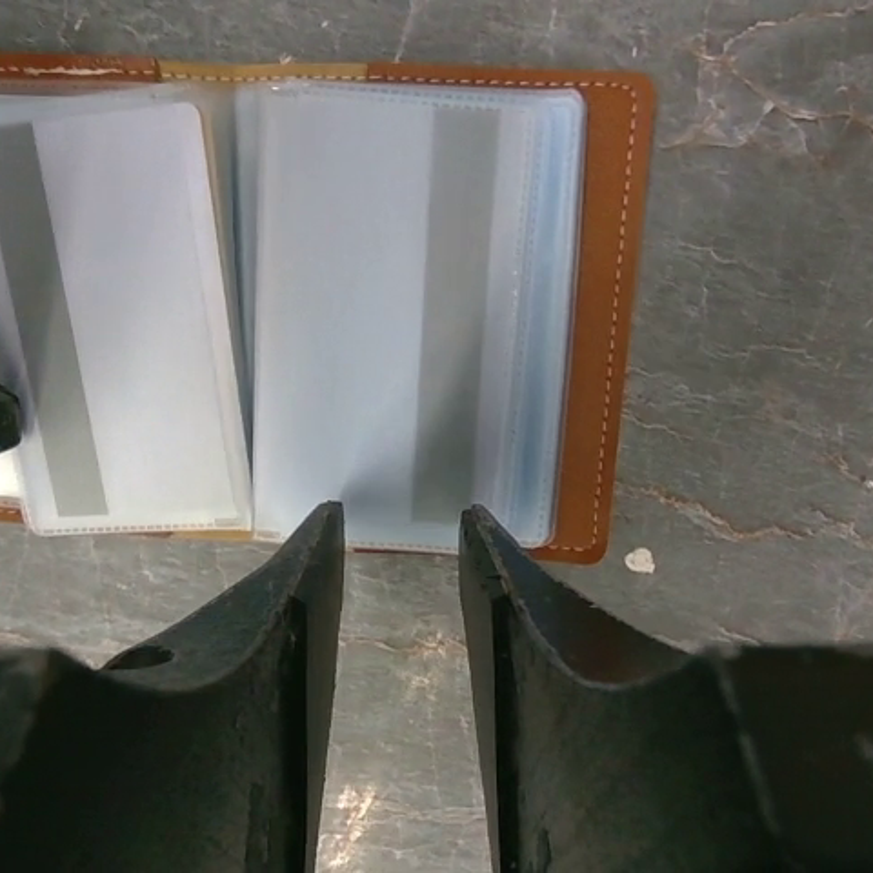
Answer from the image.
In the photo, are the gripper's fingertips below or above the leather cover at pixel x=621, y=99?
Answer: below
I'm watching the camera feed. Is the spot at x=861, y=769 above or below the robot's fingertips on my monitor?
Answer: below
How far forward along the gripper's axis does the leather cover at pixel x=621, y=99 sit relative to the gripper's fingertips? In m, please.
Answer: approx. 0.064 m
